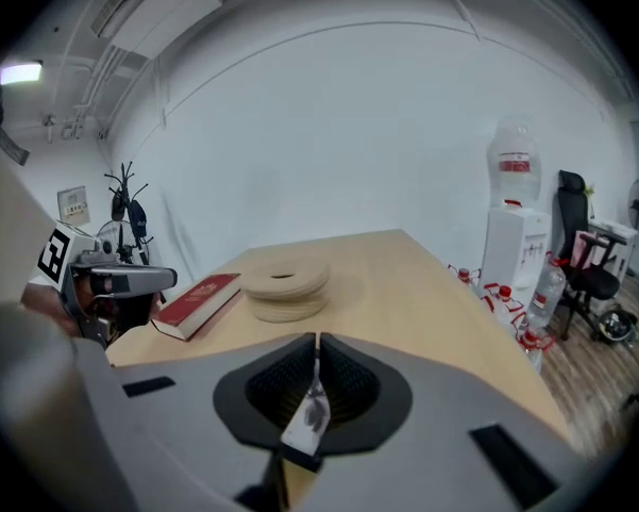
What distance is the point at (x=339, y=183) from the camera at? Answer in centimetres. about 84.6 cm
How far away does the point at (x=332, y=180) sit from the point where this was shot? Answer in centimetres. about 84.7 cm
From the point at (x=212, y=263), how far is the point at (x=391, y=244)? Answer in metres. about 1.391 m
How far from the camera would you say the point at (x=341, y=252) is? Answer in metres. about 0.675 m
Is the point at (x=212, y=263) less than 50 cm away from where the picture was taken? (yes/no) no
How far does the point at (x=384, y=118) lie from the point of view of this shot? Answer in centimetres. about 66.5 cm
